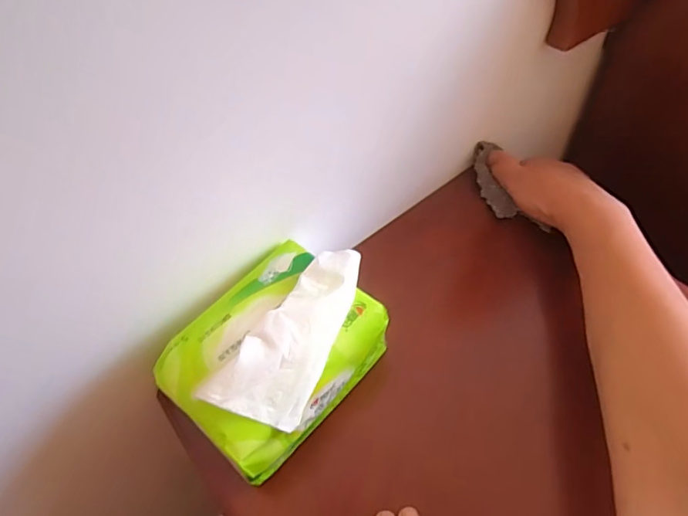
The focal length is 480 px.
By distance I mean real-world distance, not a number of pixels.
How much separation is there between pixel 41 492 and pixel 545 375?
470 mm

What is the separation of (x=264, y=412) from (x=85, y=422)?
0.906ft

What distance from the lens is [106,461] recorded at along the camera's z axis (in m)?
0.501

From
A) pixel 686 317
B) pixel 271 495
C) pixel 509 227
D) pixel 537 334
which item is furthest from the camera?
pixel 509 227

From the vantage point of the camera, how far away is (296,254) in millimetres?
342

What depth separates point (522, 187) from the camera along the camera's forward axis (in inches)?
16.46

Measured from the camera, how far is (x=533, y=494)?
32.4cm

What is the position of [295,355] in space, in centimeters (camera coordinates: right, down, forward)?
(-2.9, 5.8, 28.6)

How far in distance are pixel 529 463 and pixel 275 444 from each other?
0.181m

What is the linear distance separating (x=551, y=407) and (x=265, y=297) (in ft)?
0.734

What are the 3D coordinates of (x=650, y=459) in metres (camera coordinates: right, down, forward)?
(0.158, 0.104, 0.247)

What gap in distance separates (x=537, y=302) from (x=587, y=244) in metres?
0.066

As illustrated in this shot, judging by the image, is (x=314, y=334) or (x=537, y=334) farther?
(x=537, y=334)

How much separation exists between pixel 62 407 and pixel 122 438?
0.094m

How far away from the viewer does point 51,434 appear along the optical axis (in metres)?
0.433

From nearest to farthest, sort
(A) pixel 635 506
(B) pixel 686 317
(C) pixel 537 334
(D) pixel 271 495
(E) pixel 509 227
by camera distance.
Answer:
(A) pixel 635 506, (B) pixel 686 317, (D) pixel 271 495, (C) pixel 537 334, (E) pixel 509 227

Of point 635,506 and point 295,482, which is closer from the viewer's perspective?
point 635,506

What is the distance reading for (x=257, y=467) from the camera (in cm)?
28.9

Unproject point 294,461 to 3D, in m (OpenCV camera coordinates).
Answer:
(-0.034, 0.140, 0.330)

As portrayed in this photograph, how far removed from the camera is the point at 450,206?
0.450 metres

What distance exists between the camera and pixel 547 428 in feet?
1.139

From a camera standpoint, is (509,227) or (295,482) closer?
(295,482)

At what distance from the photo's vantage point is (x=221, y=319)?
31.3 centimetres
